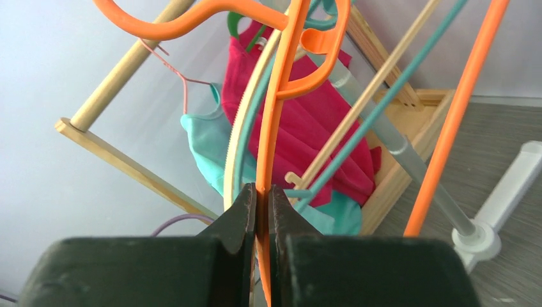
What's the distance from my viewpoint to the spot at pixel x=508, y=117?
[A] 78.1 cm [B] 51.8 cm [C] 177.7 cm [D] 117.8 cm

B

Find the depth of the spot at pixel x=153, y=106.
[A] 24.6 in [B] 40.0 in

A

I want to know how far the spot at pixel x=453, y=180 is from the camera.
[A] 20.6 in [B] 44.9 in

A

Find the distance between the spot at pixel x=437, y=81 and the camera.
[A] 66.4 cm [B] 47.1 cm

A

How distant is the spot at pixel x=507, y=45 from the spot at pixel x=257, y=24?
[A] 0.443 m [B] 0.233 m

A

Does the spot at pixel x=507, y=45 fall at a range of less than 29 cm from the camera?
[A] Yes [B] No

B

